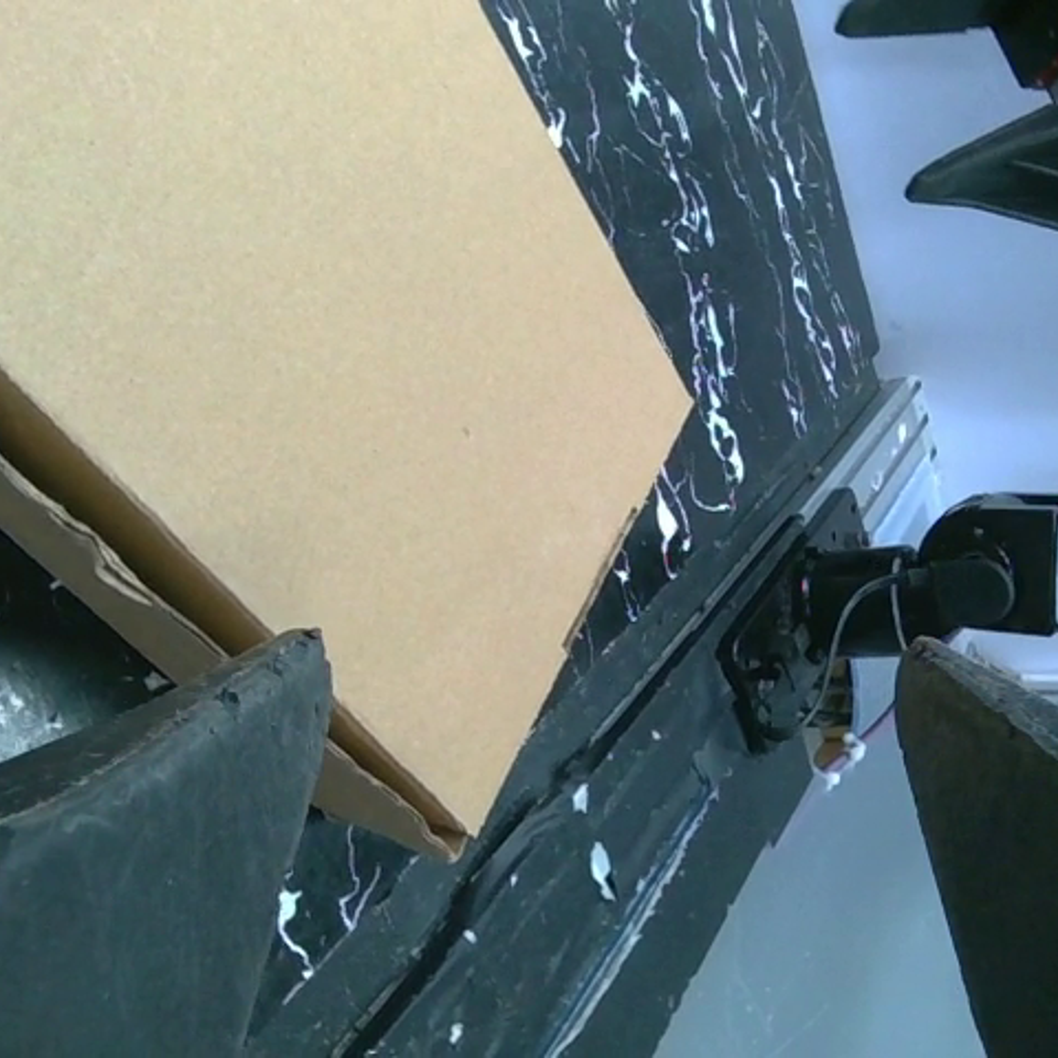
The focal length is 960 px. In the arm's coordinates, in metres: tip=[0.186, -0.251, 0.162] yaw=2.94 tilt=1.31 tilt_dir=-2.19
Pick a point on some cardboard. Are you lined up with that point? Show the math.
Cardboard: at (184, 254)
Going straight down, the gripper lands at: (112, 680)
Offset right in the image ≈ -0.028 m (measured parallel to the ground, though from here the point appears right of the landing spot)
Offset up in the image ≈ 0.081 m
Image right, in the arm's axes = (cos(yaw), sin(yaw)) = (cos(2.94), sin(2.94)) = (-0.980, 0.200)
Image up, in the arm's axes = (-sin(yaw), cos(yaw)) = (-0.200, -0.980)
Move = offset right · image right + offset up · image up = -0.028 · (-0.980, 0.200) + 0.081 · (-0.200, -0.980) = (0.011, -0.085) m
New position = tip + move = (0.186, -0.251) + (0.011, -0.085) = (0.197, -0.336) m
Length of the move = √(0.011² + (-0.085)²) = 0.086 m
Lined up (within 0.02 m)? 0.086 ≥ 0.02, so no
